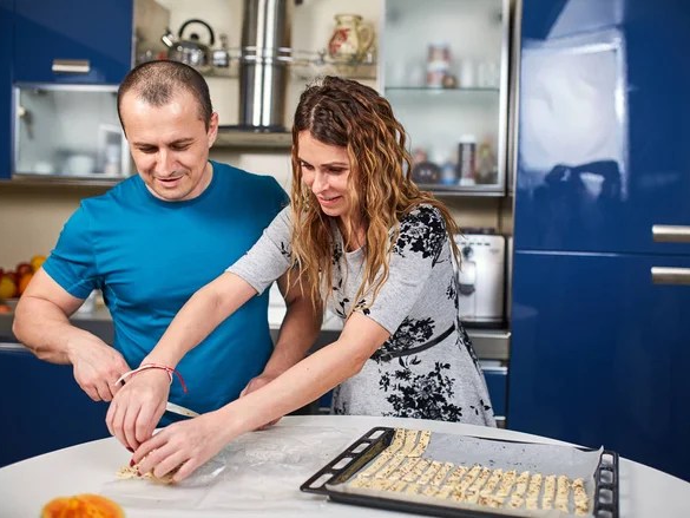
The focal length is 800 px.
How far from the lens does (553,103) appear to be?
2.68 m

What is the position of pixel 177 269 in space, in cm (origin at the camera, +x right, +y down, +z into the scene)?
(-35, 2, 166)

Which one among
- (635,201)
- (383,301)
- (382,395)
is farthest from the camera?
(635,201)

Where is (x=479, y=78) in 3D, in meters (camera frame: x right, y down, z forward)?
(0.50, -0.67, 2.96)

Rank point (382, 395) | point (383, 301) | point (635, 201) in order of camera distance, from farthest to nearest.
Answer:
point (635, 201) > point (382, 395) > point (383, 301)

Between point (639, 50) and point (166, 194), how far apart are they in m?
1.75

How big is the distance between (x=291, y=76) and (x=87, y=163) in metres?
0.87

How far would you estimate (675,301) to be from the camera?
2.62m

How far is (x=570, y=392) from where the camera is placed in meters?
2.68

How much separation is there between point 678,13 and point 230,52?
5.25ft

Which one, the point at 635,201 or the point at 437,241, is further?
the point at 635,201

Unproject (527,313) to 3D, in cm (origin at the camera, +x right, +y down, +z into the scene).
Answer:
(62, 18, 269)

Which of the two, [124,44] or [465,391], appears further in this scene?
[124,44]

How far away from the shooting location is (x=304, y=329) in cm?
176

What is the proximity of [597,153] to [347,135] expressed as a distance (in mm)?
1529

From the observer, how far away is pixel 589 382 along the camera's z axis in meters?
2.67

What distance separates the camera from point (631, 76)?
2635mm

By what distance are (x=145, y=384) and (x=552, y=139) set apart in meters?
1.84

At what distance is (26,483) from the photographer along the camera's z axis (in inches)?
44.9

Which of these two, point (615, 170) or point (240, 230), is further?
point (615, 170)

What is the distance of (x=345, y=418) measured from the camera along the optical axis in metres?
1.51

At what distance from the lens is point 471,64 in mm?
2964

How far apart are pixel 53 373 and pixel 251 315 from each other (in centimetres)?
137
